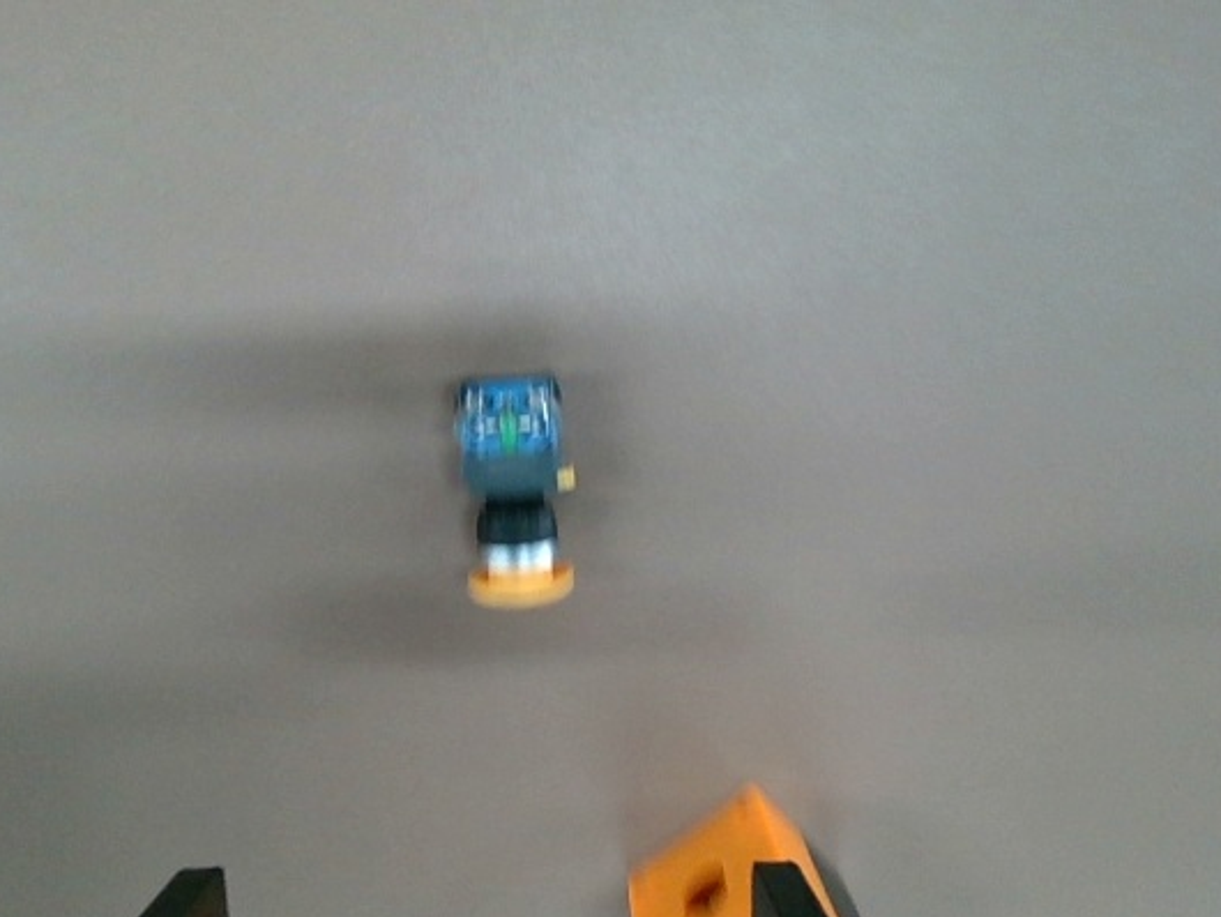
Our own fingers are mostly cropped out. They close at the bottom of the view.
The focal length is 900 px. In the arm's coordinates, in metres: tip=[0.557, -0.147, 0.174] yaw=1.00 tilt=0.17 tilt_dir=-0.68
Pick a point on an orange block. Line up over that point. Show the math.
Orange block: at (694, 888)
Where the gripper would land: (522, 596)
Gap right in the picture: about 0.063 m
Gap up in the picture: about -0.117 m
Picture right, in the arm's axes = (cos(yaw), sin(yaw)) = (cos(1.00), sin(1.00)) = (0.540, 0.841)
Picture up, in the arm's axes = (-sin(yaw), cos(yaw)) = (-0.841, 0.540)
Move = gap right * picture right + gap up * picture up = 0.063 * (0.540, 0.841) + (-0.117) * (-0.841, 0.540) = (0.132, -0.010) m
New position = tip + move = (0.557, -0.147) + (0.132, -0.010) = (0.689, -0.157) m
Distance to move = sqrt(0.132^2 + (-0.010)^2) = 0.132 m
Lined up before the move (within 0.02 m)? 0.132 >= 0.02, so no
